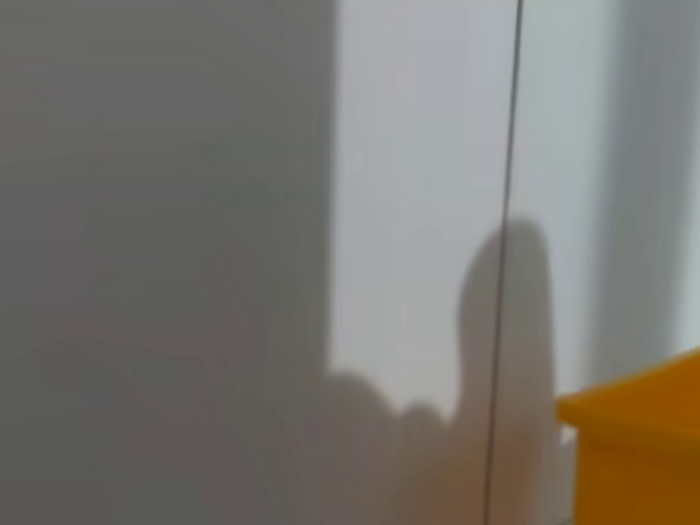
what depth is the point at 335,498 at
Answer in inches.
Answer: Roughly 18.6 in from the viewpoint.
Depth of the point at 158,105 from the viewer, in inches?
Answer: Roughly 14.6 in.
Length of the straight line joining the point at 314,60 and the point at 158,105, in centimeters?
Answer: They're about 7.9 cm apart.
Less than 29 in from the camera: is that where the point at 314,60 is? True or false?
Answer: true
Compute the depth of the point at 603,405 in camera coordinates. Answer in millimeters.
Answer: Roughly 466 mm from the viewpoint.
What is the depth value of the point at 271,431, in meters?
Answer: It's about 0.437 m away.
